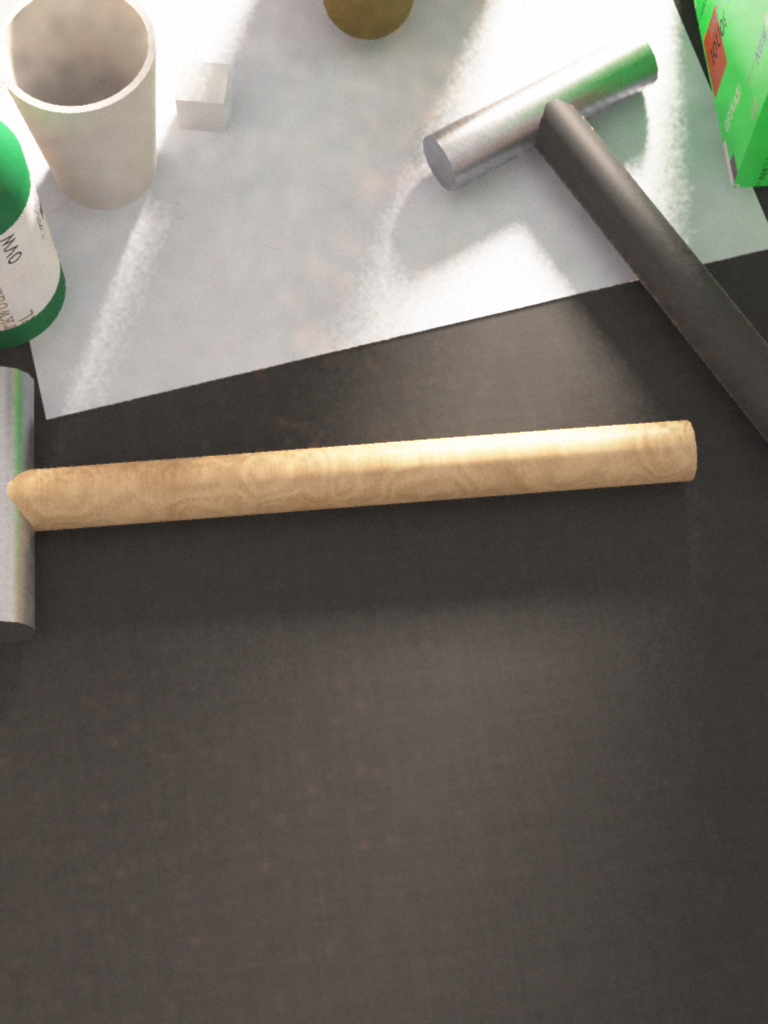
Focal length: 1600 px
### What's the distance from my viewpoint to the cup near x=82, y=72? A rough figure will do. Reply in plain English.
The camera is 0.70 m from the cup near x=82, y=72.

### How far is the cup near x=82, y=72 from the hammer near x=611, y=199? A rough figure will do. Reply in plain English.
0.24 m

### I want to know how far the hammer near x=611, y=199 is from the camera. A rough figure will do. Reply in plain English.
It's 0.69 m away.

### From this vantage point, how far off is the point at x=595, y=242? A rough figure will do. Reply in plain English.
Looks like 0.71 m.

